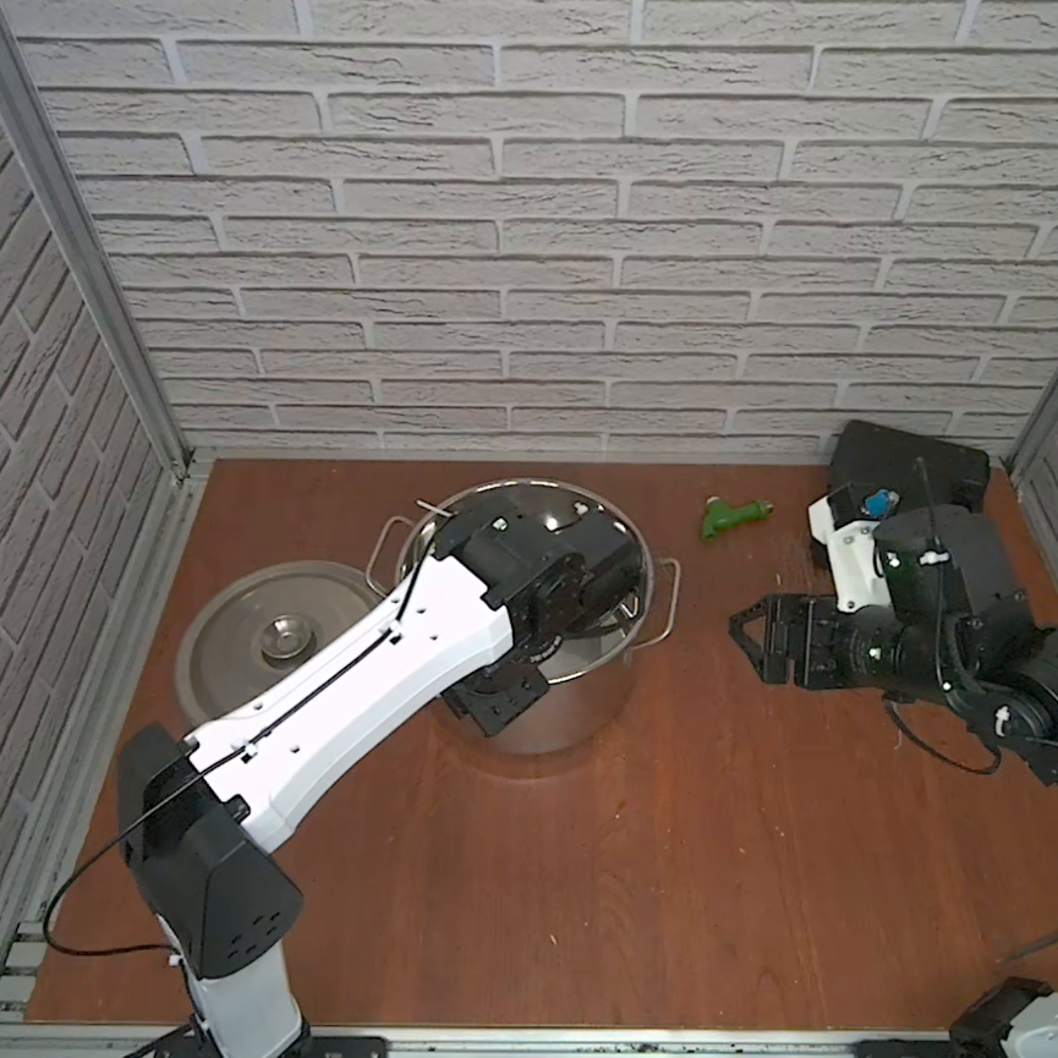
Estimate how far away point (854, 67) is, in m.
0.87
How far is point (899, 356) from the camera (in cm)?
114.0
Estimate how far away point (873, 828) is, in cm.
90.8
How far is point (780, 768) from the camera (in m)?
0.95
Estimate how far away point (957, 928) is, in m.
0.85
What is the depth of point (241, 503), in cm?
118.9
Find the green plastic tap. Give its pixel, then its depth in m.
(718, 515), 1.155 m
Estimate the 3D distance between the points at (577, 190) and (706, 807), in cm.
67.5
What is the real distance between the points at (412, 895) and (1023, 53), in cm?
101.0
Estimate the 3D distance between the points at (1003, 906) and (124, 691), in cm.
96.3
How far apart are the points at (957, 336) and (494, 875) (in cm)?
85.3
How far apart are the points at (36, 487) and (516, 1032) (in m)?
0.73
